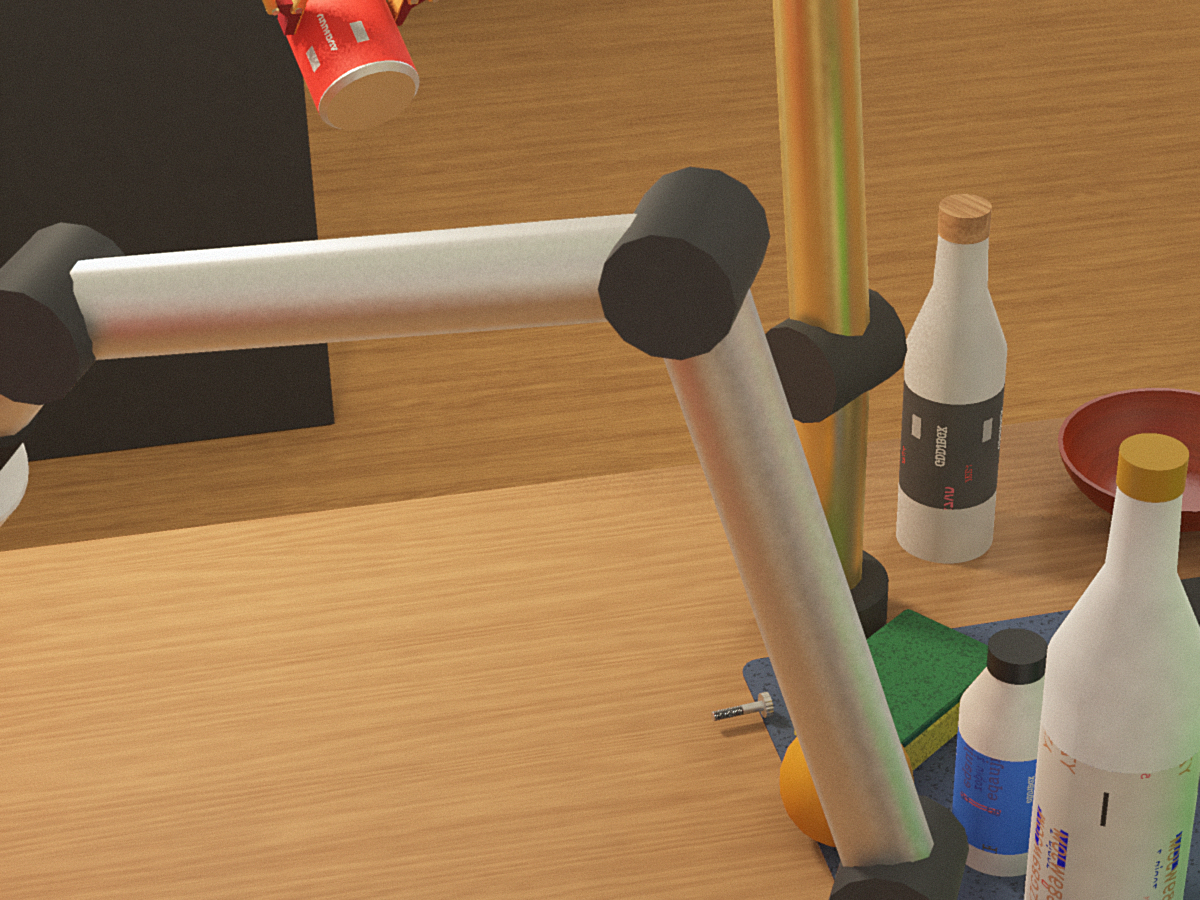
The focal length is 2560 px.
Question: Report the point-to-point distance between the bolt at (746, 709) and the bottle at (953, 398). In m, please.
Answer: 0.23 meters

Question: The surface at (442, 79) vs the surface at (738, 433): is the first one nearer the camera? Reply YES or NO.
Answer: NO

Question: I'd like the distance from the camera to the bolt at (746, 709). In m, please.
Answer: 1.44 meters

